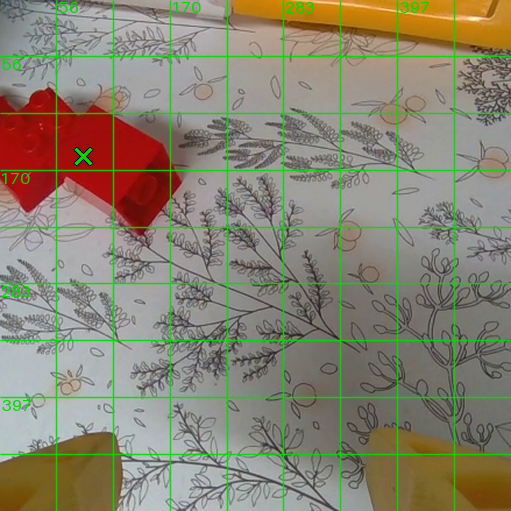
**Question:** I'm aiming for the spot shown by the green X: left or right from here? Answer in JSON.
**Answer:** {"answer": "left"}

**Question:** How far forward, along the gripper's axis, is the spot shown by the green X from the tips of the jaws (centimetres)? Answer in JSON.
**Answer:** {"answer_cm": 11.5}

